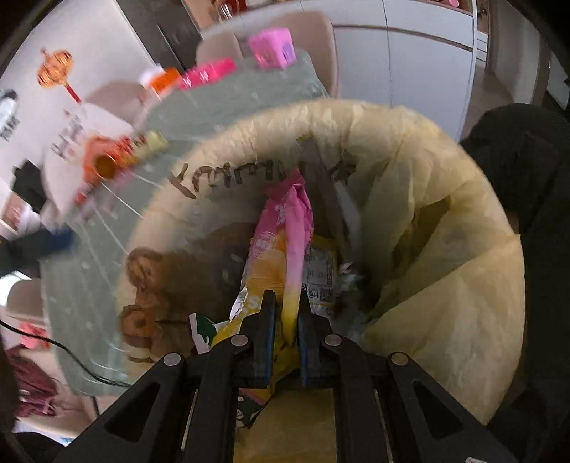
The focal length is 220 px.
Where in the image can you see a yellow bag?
[446, 221]

